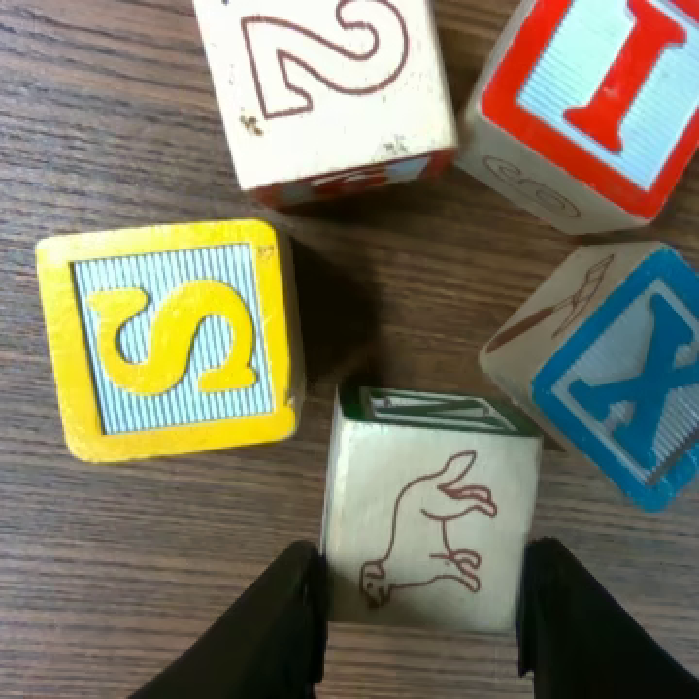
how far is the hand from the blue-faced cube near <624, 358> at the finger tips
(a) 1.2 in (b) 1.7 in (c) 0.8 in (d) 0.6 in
(b)
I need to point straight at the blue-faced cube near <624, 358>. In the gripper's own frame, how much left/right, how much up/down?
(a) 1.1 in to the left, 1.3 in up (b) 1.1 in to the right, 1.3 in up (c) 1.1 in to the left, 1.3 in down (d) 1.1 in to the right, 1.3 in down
(b)
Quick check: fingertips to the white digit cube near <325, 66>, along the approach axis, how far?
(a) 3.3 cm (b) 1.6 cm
(b)
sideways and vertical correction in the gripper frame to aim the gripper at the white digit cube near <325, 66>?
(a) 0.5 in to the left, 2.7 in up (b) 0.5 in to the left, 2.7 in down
(a)
